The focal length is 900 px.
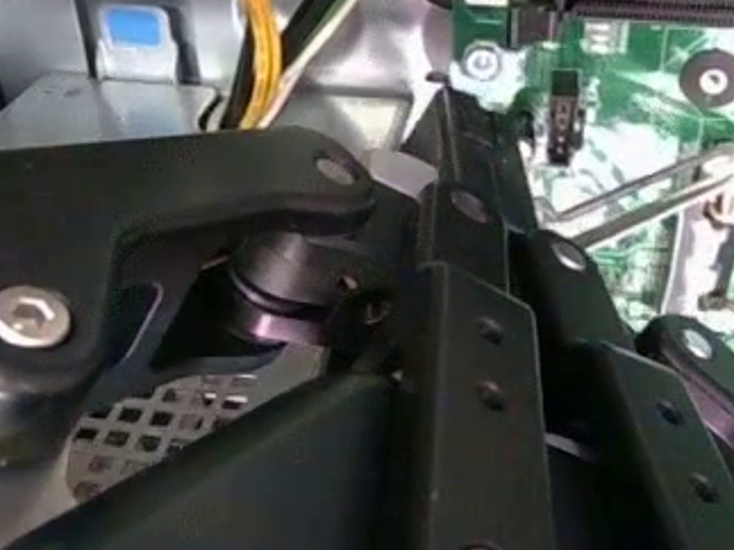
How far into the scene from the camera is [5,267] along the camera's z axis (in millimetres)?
75

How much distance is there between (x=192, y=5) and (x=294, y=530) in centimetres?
14.5

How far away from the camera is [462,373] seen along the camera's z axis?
84 mm

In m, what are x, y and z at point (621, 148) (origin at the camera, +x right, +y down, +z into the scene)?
(0.051, -0.025, 0.177)

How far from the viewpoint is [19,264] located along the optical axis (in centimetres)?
7.6

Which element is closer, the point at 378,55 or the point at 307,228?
the point at 307,228

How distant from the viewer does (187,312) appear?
110mm

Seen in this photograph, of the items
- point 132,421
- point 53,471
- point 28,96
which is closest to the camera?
point 53,471

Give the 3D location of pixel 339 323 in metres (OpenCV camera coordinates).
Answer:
(-0.003, 0.006, 0.114)

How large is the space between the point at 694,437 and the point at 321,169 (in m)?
0.053

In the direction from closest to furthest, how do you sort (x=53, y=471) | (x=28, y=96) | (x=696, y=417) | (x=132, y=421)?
1. (x=53, y=471)
2. (x=696, y=417)
3. (x=132, y=421)
4. (x=28, y=96)

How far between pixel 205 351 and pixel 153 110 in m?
0.096

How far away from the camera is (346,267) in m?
0.112

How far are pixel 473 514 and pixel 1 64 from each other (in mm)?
179

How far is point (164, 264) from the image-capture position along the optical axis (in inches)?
3.75

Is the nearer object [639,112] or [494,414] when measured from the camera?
[494,414]

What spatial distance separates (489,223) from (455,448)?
51 mm

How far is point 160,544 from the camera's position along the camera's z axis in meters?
0.063

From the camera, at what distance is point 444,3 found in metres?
0.175

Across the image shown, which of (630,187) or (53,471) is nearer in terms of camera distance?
(53,471)

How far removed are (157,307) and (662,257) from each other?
0.125 metres

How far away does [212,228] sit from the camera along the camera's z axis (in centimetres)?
9.6

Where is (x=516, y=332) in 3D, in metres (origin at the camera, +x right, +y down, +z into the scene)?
(0.016, 0.006, 0.094)
